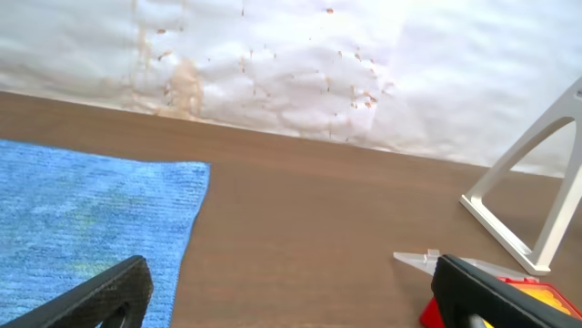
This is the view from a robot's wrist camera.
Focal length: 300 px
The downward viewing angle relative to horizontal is 29°.
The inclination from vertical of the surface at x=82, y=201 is 89°.
